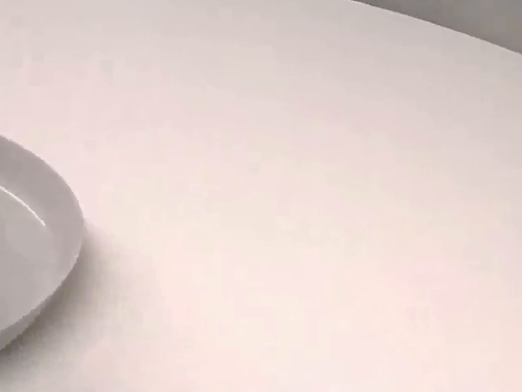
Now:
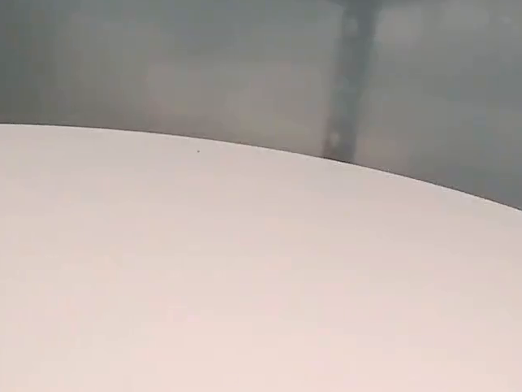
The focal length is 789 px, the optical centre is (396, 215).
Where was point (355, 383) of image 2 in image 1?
out of view
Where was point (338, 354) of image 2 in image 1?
out of view
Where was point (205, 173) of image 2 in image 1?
[445, 64]
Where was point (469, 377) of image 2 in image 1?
out of view
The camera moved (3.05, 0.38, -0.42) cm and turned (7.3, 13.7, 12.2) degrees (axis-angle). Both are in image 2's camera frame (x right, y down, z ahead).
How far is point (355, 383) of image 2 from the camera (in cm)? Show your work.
In image 1: out of view, so can't triangulate
Depth ≈ 41.6 cm
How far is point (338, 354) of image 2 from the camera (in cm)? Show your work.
In image 1: out of view, so can't triangulate
Depth ≈ 44.6 cm
